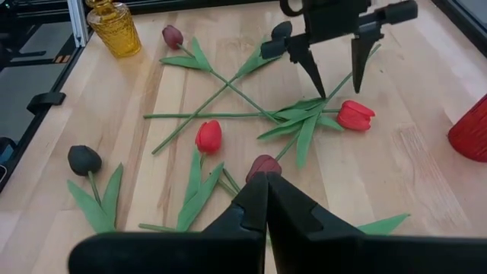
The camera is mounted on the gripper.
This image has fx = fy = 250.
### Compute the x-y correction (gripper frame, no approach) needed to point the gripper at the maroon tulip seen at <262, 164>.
Right by 1.0 centimeters / down by 7.3 centimeters.

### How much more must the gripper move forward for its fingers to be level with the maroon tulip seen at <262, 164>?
Approx. 16.2 centimeters.

